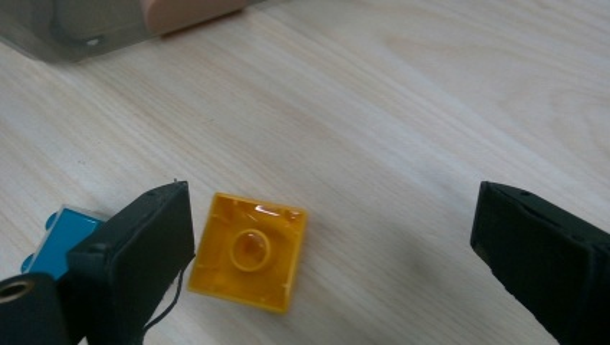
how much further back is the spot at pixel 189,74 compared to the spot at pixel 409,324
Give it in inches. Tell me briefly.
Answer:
1.5 inches.
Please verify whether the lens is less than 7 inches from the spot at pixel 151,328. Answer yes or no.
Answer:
Yes
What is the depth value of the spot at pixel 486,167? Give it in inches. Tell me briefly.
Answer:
Roughly 4.9 inches.
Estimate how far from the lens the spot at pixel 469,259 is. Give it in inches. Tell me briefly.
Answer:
4.5 inches from the camera.
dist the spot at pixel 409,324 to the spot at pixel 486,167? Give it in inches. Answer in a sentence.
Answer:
It comes to 2.7 inches.
